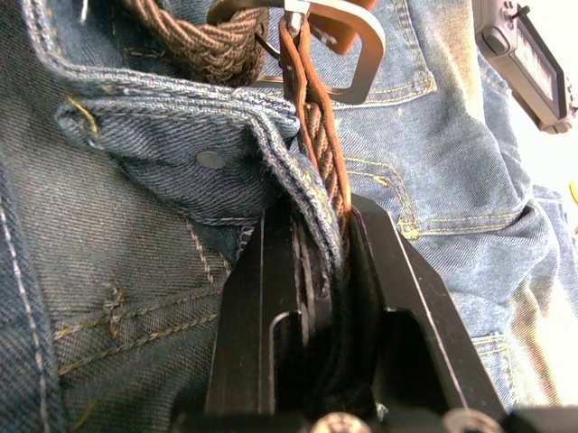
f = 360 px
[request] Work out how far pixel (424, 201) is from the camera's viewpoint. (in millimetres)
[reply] 203 millimetres
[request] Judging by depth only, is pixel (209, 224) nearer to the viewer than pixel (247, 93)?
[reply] no
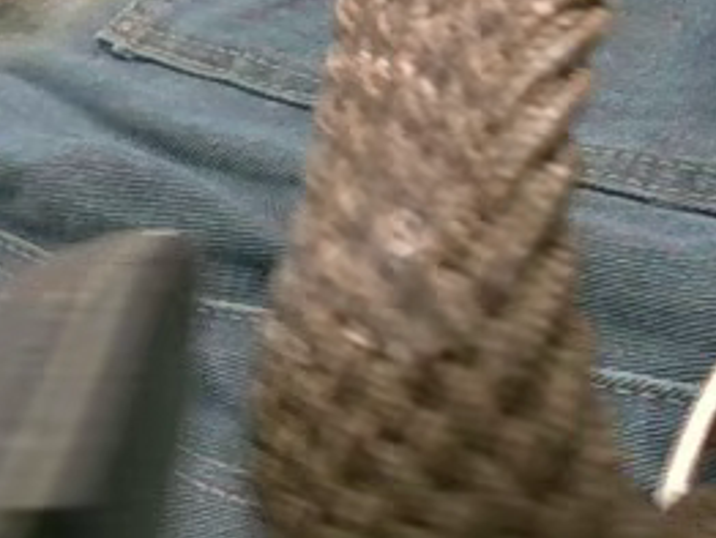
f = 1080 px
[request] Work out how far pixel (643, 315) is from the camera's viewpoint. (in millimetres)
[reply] 217 millimetres
